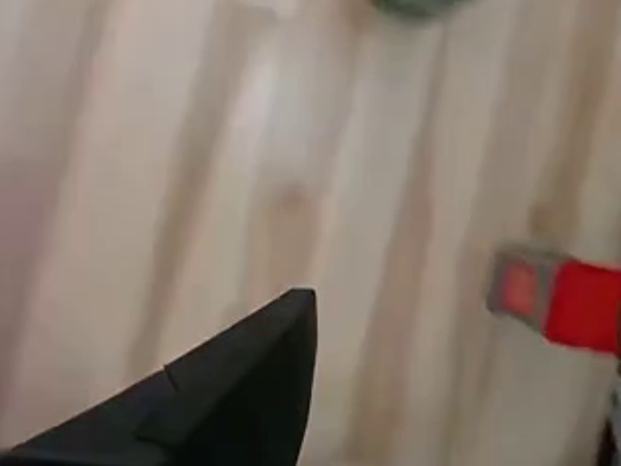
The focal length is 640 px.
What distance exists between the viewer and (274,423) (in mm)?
87

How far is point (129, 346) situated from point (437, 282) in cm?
18.1

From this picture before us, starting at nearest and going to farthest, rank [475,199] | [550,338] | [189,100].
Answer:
[550,338]
[189,100]
[475,199]

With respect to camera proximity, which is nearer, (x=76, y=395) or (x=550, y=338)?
(x=550, y=338)

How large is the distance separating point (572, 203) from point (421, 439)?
18.4 centimetres

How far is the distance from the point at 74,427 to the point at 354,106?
0.328 m

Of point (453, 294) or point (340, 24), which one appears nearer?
point (340, 24)

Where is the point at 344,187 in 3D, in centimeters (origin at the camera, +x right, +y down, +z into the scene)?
(2.1, -2.7, 38.2)

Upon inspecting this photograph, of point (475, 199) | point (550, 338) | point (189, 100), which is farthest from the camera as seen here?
point (475, 199)

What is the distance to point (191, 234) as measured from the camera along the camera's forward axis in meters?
0.370

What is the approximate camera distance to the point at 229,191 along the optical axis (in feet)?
1.217

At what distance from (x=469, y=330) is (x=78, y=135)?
25.4 centimetres

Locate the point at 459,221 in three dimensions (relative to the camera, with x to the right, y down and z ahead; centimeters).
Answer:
(9.5, -0.8, 39.8)

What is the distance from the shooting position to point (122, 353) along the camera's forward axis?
371 millimetres

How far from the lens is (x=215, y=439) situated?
69mm

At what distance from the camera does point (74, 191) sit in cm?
35.7

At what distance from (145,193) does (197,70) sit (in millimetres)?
72

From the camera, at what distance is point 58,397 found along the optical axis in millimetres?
367

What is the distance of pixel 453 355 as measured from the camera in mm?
407

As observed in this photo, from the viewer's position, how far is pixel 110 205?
1.184 feet

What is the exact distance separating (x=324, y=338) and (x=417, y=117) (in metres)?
0.144

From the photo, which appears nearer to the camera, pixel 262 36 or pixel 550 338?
pixel 550 338

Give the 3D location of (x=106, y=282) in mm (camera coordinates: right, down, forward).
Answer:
(-106, 26, 365)
